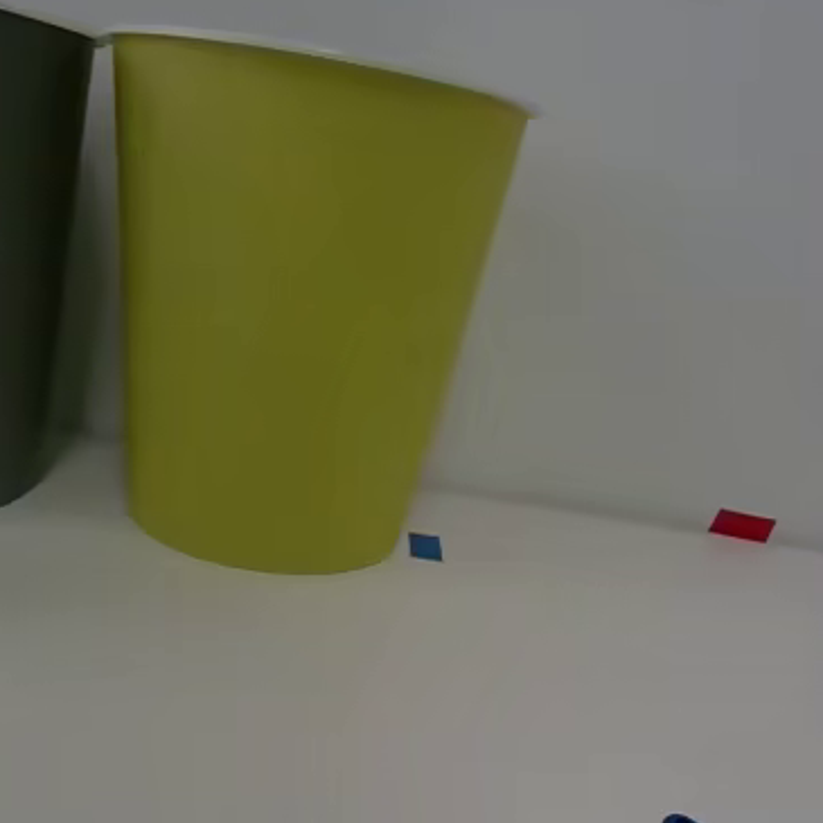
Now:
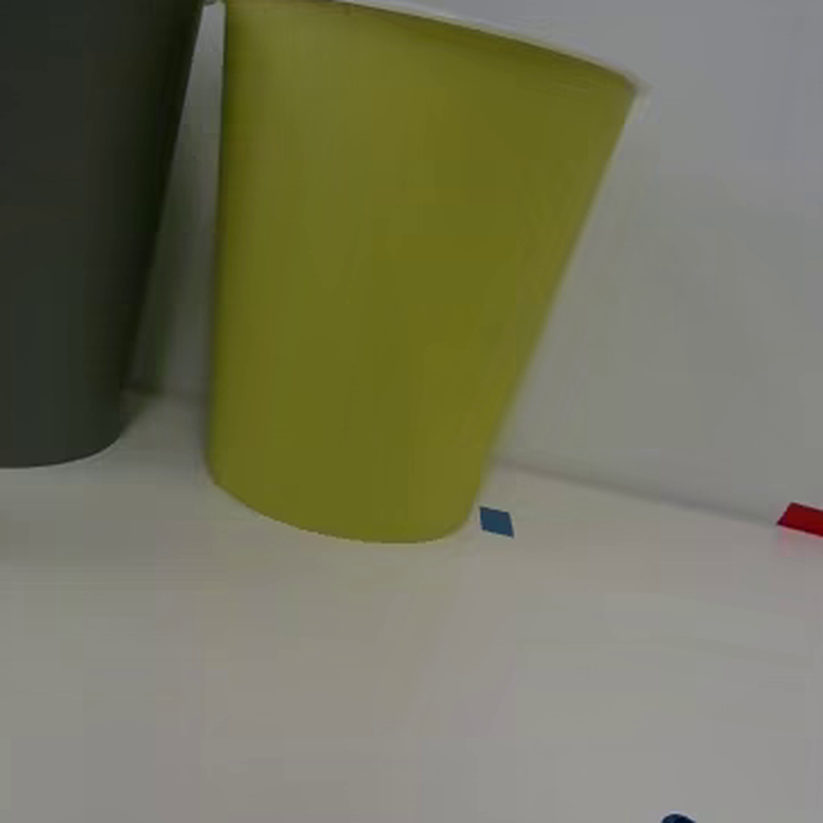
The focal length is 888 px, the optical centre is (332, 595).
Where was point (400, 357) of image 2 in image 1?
[313, 389]
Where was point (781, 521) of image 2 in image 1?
[712, 528]
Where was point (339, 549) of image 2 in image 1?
[266, 585]
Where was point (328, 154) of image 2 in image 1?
[225, 192]
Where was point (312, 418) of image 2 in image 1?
[230, 455]
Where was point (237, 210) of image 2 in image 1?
[141, 251]
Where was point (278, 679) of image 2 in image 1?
[202, 725]
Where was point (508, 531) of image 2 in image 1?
[437, 555]
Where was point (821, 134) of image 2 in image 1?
[716, 152]
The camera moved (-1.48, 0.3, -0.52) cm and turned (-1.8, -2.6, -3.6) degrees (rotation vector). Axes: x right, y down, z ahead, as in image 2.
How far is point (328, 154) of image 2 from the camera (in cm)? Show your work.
In image 1: (225, 192)
Lens distortion: small
With the camera's turn undone = (225, 192) rotated by (1.8, 2.6, 3.6) degrees = (291, 155)
Parallax in x = 291 - 328 = -37 px
Pixels from centre = 291 - 332 = -41 px
Depth = (focal length × move right - pixels from centre × move ahead) / parallax = (888 × (-1.48) - (-41) × (-0.52)) / (-37) = (-1314.24 - 21.32) / (-37) = -1335.56 / (-37) = 36.1 cm
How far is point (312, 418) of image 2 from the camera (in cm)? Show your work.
In image 1: (230, 455)
Lens distortion: small
With the camera's turn undone = (230, 455) rotated by (1.8, 2.6, 3.6) degrees = (280, 422)
Parallax in x = 280 - 312 = -32 px
Pixels from centre = 280 - 332 = -52 px
Depth = (focal length × move right - pixels from centre × move ahead) / parallax = (888 × (-1.48) - (-52) × (-0.52)) / (-32) = (-1314.24 - 27.04) / (-32) = -1341.28 / (-32) = 41.9 cm
